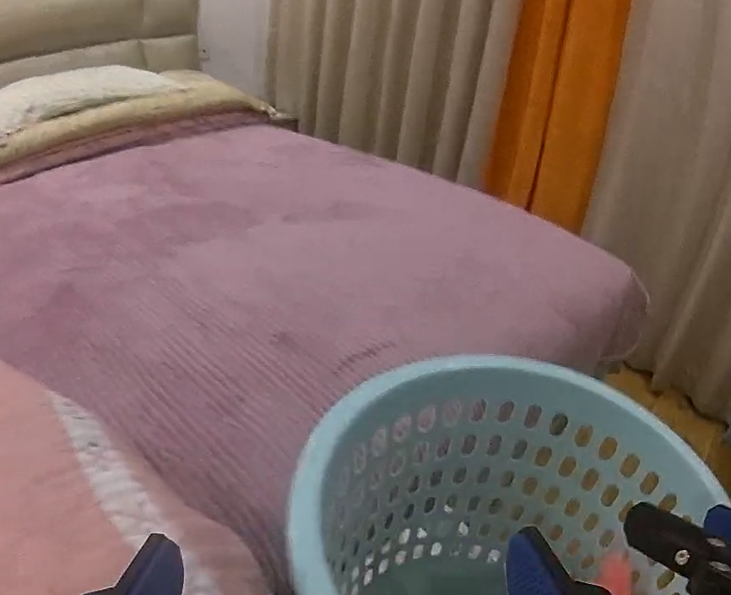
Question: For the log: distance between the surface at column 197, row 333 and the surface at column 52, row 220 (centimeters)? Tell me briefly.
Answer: Around 56 cm, point to point.

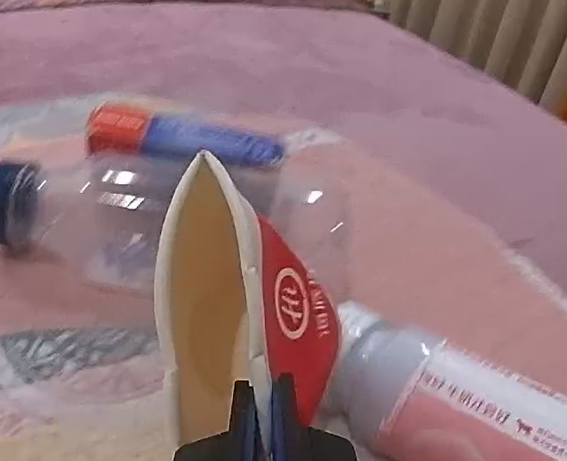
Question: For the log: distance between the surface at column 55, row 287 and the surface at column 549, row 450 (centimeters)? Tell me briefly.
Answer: Around 20 cm, point to point.

